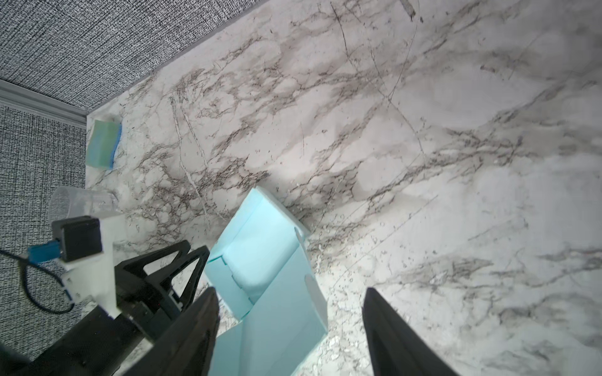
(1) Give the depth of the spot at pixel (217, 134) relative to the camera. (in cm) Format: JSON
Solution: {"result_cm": 41.5}
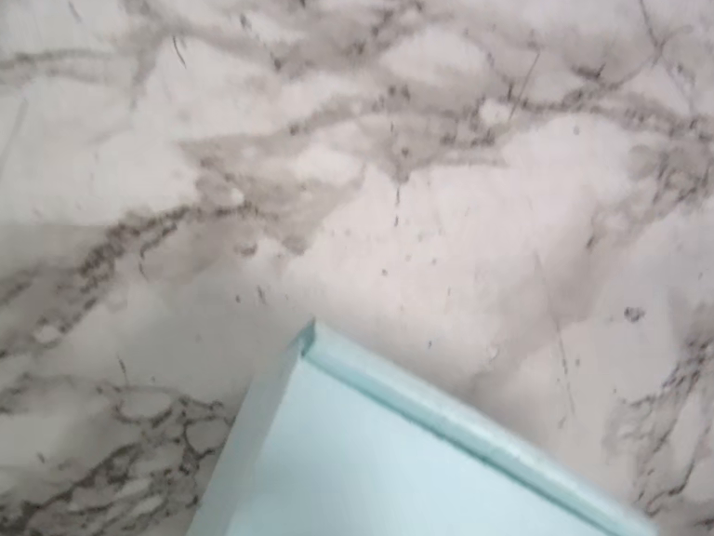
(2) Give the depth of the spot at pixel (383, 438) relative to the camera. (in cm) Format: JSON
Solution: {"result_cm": 13.6}
